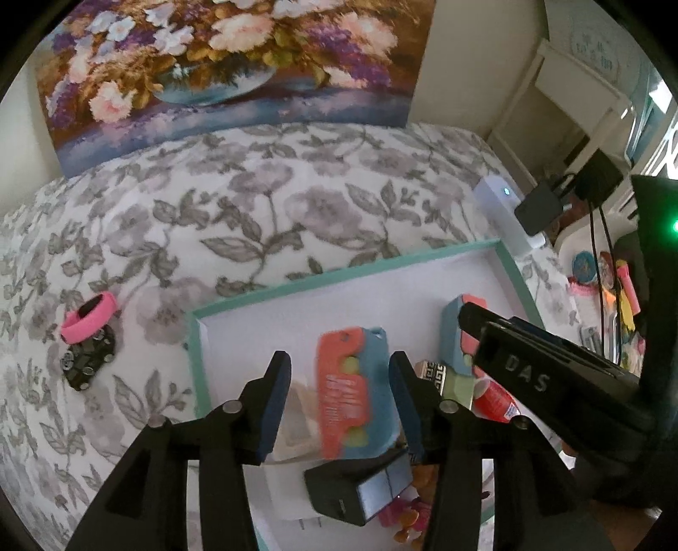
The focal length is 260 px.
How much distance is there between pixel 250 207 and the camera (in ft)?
0.769

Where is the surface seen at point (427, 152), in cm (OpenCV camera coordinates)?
(12.8, -19.9, 32.0)

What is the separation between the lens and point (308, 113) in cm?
29.7

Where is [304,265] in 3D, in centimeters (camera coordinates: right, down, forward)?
(-2.8, -2.1, 21.7)

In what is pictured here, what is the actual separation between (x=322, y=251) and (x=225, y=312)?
97 mm

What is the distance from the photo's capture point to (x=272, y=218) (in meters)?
0.232

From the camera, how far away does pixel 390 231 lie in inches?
9.64

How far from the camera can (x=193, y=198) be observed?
0.230 meters

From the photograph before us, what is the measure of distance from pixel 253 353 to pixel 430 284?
15.9 cm

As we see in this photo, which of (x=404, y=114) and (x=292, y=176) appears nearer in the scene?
(x=292, y=176)

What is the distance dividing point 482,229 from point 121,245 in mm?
404

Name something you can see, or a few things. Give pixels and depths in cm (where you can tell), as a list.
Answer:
- teal-rimmed white tray (339, 276): 18.8 cm
- pink ring (89, 318)

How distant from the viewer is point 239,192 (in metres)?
0.240

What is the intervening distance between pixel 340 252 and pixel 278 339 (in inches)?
3.68

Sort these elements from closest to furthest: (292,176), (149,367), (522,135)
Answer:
(149,367)
(292,176)
(522,135)

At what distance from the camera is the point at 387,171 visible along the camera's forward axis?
0.929 ft

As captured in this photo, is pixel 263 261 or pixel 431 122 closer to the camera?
pixel 263 261

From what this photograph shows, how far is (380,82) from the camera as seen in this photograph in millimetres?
268
